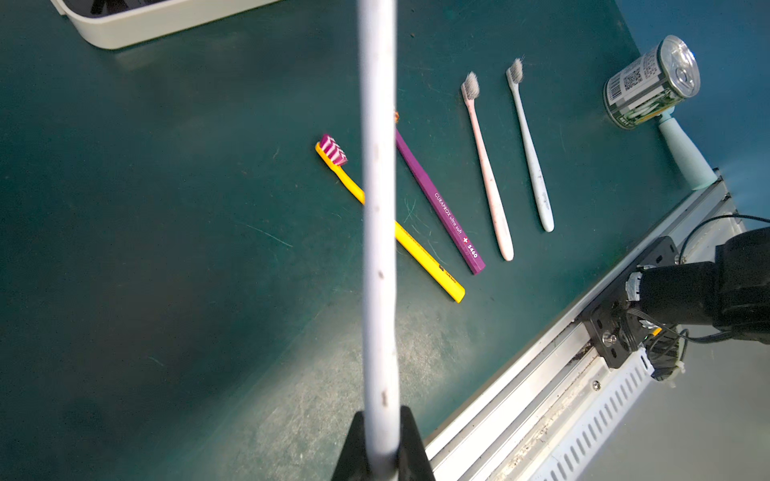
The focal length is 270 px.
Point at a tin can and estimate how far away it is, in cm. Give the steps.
Position in the image: (650, 81)
Edge pixels: (633, 61), (668, 108)
Span in pixels = sqrt((668 - 633)**2 + (108 - 61)**2) = 59 px
Real span ~ 6.9 cm
Depth = focal length * real span / span in pixels = 270 * 6.9 / 59 = 31.6 cm
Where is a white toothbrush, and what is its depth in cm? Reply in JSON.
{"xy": [377, 208], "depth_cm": 6.4}
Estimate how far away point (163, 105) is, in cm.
19.2
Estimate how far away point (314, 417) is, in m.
0.200
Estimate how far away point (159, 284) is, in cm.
17.9
